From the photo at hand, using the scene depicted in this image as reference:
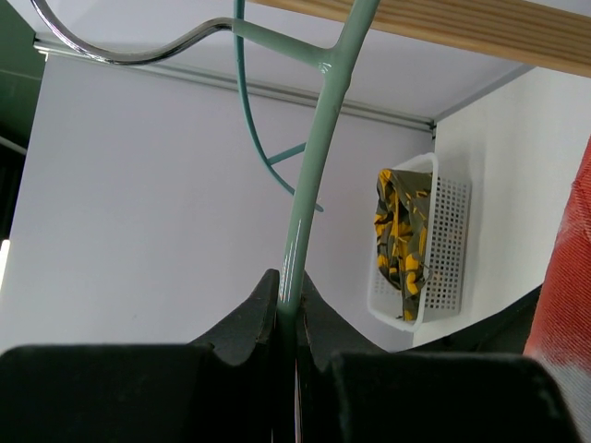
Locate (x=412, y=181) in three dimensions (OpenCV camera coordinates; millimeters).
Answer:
(226, -83, 697)

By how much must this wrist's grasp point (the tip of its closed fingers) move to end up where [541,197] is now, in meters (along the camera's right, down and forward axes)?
(0.386, -0.061, 0.406)

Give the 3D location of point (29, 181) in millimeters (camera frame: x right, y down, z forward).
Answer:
(-574, -93, 770)

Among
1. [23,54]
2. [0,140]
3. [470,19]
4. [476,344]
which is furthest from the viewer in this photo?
[0,140]

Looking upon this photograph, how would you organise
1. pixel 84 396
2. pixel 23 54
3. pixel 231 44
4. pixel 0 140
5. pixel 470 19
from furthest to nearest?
pixel 0 140
pixel 23 54
pixel 231 44
pixel 470 19
pixel 84 396

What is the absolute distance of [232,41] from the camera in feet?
2.350

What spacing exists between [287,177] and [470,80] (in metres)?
0.445

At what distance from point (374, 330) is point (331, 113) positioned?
2.932ft

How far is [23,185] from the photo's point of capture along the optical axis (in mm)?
768

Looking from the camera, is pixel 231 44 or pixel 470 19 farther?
pixel 231 44

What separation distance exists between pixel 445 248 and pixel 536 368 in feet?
2.274

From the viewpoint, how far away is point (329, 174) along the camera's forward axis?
0.914m

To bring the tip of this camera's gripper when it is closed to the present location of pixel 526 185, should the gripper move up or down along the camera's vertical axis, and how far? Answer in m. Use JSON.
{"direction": "up", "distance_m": 0.083}

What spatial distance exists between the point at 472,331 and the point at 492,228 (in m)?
0.481

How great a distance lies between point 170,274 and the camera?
0.821 m

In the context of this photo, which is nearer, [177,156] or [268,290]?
[268,290]

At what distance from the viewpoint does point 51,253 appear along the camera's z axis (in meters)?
0.772

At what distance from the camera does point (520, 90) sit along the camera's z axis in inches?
24.85

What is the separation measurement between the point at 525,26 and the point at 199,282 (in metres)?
0.738

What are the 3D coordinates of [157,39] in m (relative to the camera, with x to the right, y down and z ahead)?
(-0.286, -0.384, 0.742)

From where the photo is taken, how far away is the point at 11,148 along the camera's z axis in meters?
2.303

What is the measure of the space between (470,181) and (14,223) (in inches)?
37.71

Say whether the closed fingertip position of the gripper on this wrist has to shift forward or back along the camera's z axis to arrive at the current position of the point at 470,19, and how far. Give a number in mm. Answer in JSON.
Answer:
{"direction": "forward", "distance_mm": 154}

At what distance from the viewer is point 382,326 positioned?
36.37 inches

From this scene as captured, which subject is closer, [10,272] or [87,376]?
[87,376]

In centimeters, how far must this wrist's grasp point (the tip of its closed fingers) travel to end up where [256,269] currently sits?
72.4

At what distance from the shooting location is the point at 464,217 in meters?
0.706
